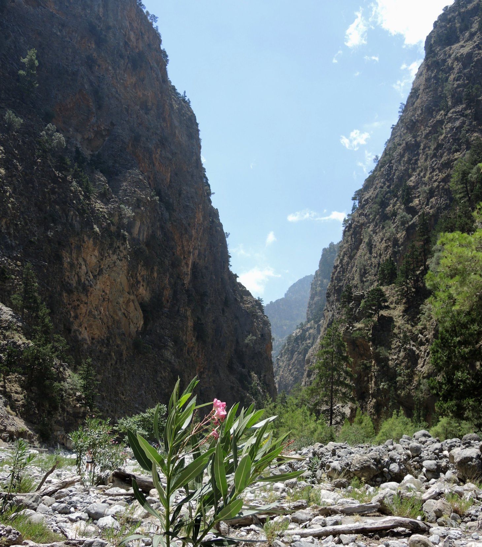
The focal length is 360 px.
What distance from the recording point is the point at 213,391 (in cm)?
4838

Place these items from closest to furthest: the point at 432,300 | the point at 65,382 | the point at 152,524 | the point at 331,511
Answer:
the point at 152,524 → the point at 331,511 → the point at 432,300 → the point at 65,382

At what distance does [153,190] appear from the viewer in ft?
143

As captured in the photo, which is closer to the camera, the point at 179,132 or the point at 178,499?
the point at 178,499

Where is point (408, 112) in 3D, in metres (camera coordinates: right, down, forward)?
(26.83, -25.67, 57.62)

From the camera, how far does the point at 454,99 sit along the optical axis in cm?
4725

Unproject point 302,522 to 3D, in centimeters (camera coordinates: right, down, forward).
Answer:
(74, 298, 433)

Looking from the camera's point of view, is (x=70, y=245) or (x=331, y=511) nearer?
(x=331, y=511)

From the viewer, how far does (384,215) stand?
49938 mm

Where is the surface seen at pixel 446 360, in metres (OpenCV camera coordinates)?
(8.21, 3.47, 14.41)

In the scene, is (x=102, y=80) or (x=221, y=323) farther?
(x=221, y=323)

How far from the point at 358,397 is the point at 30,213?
100 ft

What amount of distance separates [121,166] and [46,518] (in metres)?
40.9

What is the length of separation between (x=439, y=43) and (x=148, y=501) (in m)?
71.5

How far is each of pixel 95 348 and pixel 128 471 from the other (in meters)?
24.6

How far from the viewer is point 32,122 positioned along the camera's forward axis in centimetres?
3105

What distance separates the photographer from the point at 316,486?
6723 mm

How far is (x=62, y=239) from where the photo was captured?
2792cm

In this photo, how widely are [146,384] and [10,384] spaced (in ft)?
51.4

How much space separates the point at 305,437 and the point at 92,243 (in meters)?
23.6

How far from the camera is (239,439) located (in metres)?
2.25

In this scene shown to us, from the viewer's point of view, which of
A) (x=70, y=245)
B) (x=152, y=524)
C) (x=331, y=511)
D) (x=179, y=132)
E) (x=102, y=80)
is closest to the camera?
(x=152, y=524)

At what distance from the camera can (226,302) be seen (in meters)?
61.4
